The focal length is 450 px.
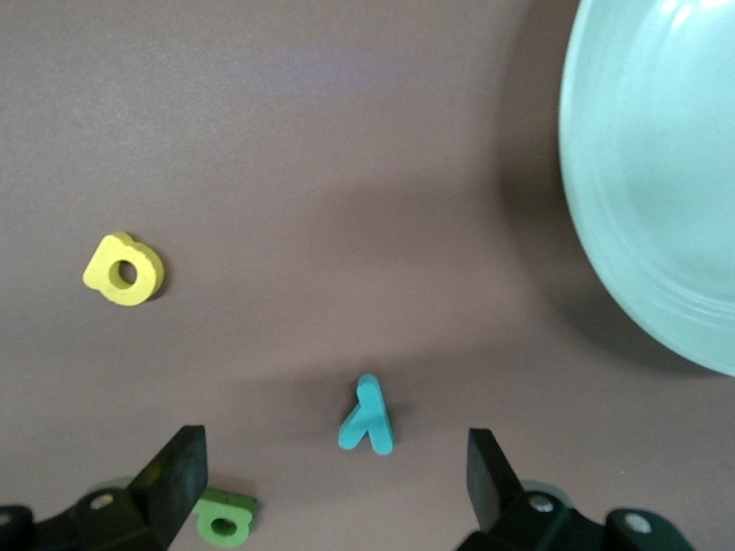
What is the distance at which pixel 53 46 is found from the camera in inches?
6.09

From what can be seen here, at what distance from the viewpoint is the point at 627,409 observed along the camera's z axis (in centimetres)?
19.2

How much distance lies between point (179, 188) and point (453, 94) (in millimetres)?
107

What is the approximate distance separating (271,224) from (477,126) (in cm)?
8.5

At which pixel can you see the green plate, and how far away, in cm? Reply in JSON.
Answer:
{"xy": [655, 172], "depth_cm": 16.0}

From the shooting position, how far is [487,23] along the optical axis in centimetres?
15.2

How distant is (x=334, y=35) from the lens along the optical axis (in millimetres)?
153

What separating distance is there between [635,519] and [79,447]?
21.5cm

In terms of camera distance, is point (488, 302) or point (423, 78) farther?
point (488, 302)

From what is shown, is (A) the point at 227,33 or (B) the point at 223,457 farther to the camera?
(B) the point at 223,457

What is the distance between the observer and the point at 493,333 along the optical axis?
0.600 ft

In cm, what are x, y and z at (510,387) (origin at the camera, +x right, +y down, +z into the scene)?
(6.0, 4.7, 18.9)

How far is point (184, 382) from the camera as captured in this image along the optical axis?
189 mm

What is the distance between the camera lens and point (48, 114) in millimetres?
160

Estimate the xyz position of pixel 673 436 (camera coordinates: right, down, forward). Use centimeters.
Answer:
(13.5, 7.1, 19.6)

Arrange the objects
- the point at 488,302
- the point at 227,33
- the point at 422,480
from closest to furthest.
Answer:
the point at 227,33
the point at 488,302
the point at 422,480

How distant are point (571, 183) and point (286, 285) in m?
0.109

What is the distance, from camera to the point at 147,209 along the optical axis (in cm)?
16.9
